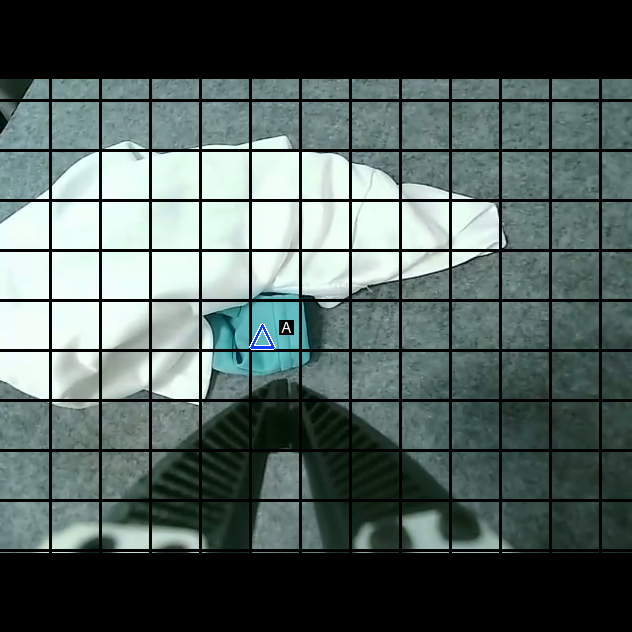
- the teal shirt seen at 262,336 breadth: 58 millimetres
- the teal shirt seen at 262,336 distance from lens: 256 millimetres
